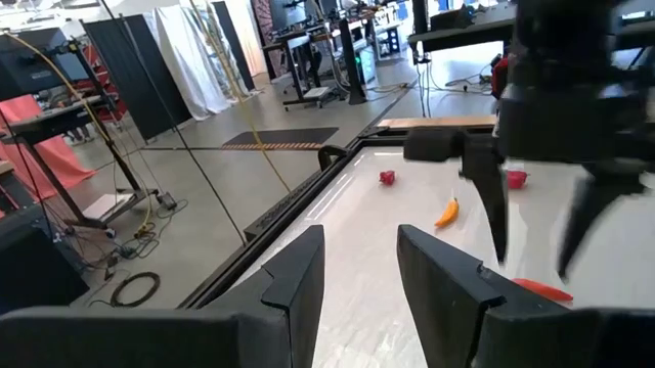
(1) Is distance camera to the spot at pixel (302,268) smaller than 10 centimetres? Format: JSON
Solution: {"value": true}
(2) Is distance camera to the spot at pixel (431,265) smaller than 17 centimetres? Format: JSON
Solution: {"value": true}
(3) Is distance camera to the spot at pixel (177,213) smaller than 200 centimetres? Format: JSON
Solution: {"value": false}
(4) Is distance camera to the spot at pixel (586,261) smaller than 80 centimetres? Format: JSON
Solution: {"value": true}
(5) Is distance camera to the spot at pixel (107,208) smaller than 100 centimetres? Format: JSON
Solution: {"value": false}
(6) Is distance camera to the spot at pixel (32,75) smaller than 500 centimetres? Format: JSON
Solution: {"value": true}
